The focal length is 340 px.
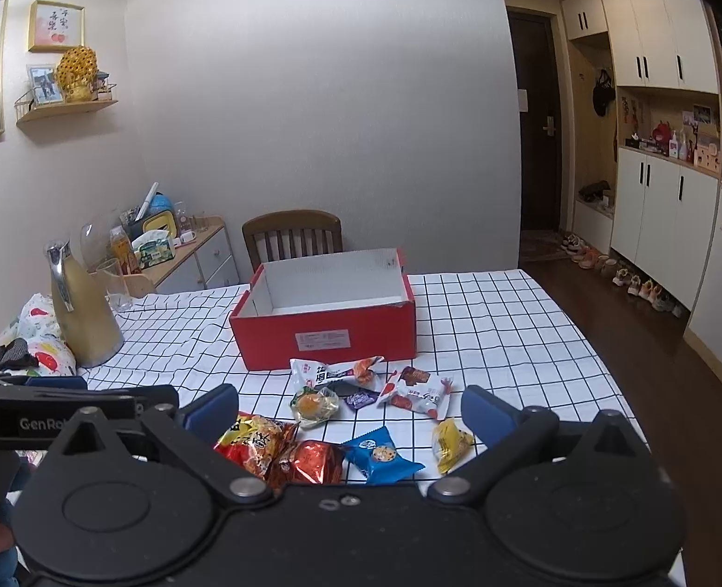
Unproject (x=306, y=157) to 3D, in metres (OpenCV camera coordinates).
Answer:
(-0.211, -0.541, 1.288)

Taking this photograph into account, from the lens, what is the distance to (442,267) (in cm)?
149.8

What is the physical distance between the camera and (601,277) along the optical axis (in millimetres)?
2144

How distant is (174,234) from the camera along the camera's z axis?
1.226 metres

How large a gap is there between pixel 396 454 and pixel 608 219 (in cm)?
271.5

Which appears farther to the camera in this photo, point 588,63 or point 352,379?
point 588,63

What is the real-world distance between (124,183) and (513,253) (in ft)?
5.621

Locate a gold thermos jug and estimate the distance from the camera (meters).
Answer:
(83, 306), 0.559 meters

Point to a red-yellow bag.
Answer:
(255, 443)

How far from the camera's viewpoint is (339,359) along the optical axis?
1.754ft

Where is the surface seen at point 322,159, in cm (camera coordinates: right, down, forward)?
(-14.8, -53.1, 129.2)

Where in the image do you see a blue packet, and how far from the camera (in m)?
(383, 457), 0.344 m

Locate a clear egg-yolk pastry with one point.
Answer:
(313, 406)

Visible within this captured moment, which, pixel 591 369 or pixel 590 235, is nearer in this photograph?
pixel 591 369

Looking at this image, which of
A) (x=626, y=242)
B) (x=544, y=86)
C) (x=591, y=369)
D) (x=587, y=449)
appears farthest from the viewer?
(x=544, y=86)

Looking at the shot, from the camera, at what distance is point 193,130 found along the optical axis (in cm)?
122.0

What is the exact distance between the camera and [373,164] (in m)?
1.300

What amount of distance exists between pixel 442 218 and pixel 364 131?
0.476 m

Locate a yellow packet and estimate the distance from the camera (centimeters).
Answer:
(450,443), 34.9 centimeters

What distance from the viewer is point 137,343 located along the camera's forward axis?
0.661 meters

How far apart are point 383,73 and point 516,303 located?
1.007 meters

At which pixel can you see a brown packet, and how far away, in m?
[311, 464], 0.322 m

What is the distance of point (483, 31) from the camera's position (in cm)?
100.9
